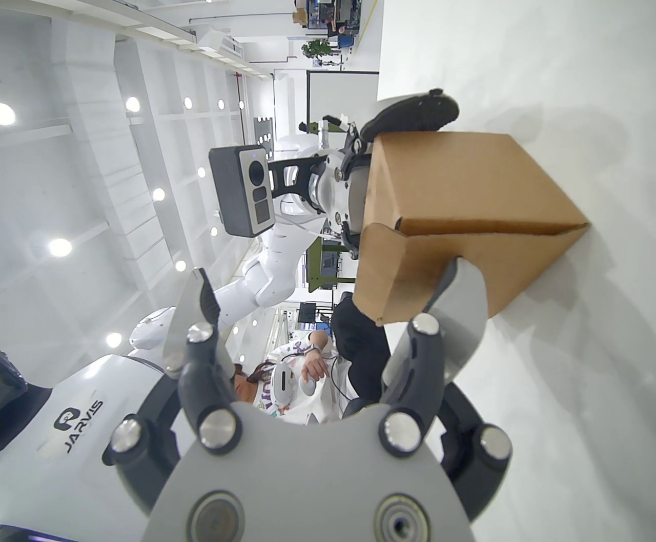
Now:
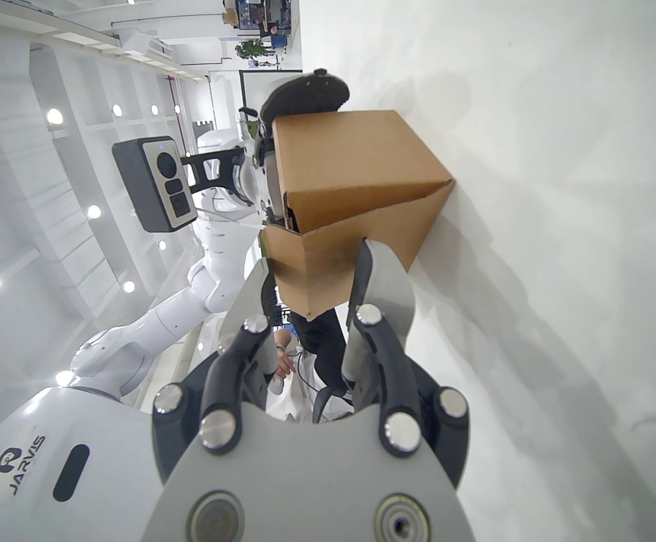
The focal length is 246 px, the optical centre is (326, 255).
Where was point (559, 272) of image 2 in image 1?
out of view
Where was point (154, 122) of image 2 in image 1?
[219, 116]
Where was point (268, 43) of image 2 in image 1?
[335, 43]
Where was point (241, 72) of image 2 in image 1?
[308, 72]
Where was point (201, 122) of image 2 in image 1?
[261, 118]
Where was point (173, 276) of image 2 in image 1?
[220, 261]
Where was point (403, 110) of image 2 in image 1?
[523, 137]
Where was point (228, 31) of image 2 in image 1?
[296, 30]
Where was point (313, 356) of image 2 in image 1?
[348, 363]
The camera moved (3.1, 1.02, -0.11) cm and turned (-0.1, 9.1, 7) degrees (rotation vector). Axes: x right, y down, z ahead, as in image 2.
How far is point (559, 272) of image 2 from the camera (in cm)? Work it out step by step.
Same point in image 1: out of view, so can't triangulate
Depth ≈ 6.4 cm
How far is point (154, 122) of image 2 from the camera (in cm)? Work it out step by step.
Same point in image 1: (219, 116)
Lens distortion: too large to triangulate
Depth ≈ 508.2 cm
